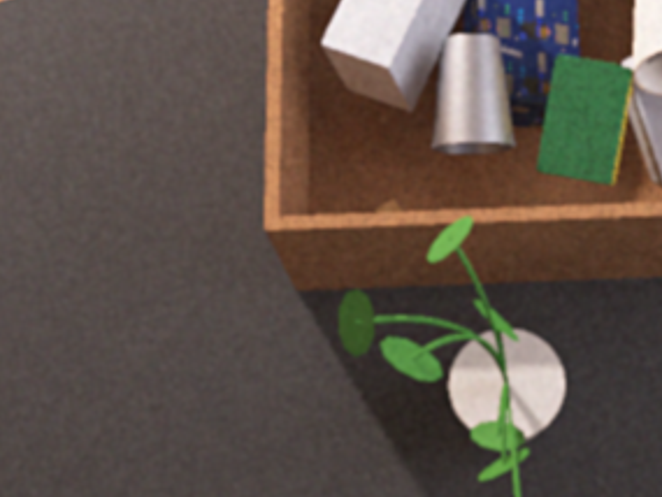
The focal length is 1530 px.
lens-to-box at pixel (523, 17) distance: 5 ft
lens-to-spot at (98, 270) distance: 5 ft
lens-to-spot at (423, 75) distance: 5 ft
